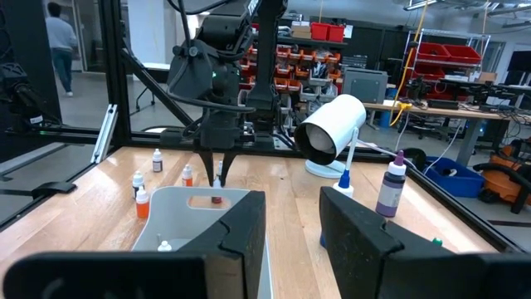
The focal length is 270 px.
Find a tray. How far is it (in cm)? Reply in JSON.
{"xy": [177, 220], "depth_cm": 36.3}
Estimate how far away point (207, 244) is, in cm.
6.1
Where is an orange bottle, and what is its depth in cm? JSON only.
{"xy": [143, 198], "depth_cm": 40.6}
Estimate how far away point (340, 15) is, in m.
3.753
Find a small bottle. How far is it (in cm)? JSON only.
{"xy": [392, 188], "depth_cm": 45.2}
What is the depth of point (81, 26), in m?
4.212
